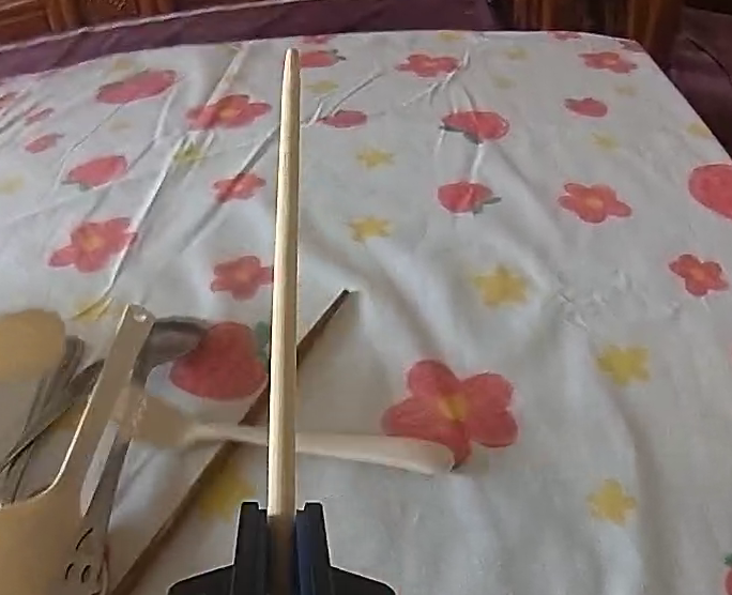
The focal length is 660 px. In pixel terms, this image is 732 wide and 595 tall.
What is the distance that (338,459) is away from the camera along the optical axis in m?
0.253

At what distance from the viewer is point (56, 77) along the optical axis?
645 mm

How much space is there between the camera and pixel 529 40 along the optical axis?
0.607 m

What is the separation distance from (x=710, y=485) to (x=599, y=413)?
0.187 feet

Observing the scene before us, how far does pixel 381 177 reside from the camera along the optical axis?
0.412m

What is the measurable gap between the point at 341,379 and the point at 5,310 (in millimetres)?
205

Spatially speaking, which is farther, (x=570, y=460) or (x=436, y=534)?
(x=570, y=460)

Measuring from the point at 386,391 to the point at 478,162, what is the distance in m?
0.203

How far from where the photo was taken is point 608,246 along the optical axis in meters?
0.350

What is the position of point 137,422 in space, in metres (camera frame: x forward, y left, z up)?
(0.268, 0.098, -0.053)

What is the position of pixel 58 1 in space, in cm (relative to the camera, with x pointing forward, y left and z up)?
(120.9, 63.4, 65.8)

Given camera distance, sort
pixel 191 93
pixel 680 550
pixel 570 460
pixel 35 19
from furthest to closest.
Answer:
pixel 35 19, pixel 191 93, pixel 570 460, pixel 680 550

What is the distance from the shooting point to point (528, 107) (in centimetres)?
48.5

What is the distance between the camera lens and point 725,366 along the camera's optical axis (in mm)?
279

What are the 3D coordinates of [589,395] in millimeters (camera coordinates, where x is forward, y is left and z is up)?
(271, -97, -40)

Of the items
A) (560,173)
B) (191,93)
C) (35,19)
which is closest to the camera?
(560,173)

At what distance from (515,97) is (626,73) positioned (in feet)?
0.444

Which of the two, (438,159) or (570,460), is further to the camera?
(438,159)

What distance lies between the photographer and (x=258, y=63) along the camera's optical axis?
1.941ft

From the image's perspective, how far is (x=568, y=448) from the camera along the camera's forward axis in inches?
9.90

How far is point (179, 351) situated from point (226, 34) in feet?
2.813

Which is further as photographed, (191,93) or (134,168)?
(191,93)

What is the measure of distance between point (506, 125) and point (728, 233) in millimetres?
177
